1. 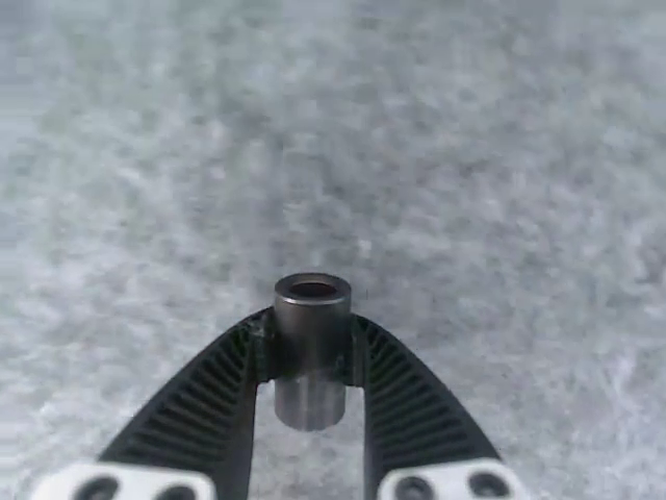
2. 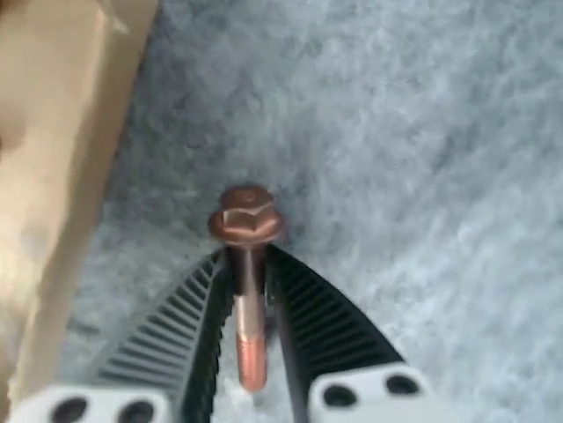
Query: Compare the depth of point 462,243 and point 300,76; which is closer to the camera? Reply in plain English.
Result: Looking at point 462,243 and point 300,76, what sits nearer the lens is point 300,76.
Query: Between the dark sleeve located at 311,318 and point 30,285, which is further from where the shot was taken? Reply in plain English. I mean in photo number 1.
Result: Of point 30,285 and the dark sleeve located at 311,318, the more distant from the viewpoint is point 30,285.
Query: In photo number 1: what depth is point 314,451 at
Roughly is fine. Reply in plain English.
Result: From where the picture was taken, point 314,451 is about 0.14 m away.
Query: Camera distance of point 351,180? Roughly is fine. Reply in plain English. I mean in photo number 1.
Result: Point 351,180 sits 0.12 m from the camera.
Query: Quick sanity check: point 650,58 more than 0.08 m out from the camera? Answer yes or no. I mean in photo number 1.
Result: Yes.
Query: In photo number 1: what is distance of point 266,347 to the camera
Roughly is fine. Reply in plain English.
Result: Point 266,347 sits 0.11 m from the camera.
